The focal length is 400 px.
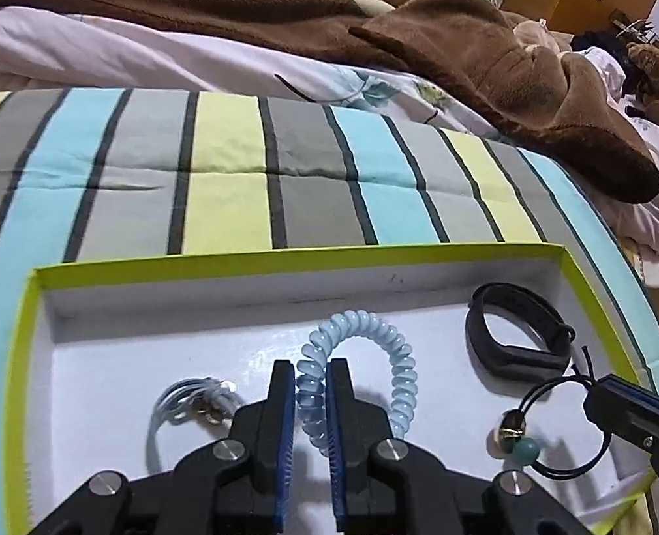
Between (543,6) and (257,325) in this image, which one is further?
(543,6)

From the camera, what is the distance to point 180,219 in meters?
0.191

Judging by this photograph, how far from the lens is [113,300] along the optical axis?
0.458 feet

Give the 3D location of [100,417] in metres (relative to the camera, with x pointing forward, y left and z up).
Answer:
(0.123, 0.083, -0.056)

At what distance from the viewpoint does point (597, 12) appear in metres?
1.318

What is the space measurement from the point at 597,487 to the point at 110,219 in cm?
29.3

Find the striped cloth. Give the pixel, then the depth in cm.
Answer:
(216, 172), 21.6 cm

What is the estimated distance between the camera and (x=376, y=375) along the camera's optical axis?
0.546 ft

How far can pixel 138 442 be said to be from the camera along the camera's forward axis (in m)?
0.122

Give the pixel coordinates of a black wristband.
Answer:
(517, 338)

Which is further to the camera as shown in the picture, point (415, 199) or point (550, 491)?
point (415, 199)

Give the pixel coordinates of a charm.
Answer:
[190,406]

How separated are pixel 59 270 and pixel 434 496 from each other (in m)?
0.138

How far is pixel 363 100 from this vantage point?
1.401 ft

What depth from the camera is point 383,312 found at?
0.617ft

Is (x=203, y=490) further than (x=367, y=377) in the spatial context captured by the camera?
No

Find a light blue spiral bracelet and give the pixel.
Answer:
(383, 341)

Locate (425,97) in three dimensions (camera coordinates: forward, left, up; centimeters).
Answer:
(46.7, -12.3, 21.5)

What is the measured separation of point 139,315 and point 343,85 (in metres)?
0.365

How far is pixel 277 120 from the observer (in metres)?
0.260

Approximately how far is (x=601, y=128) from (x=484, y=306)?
0.412m
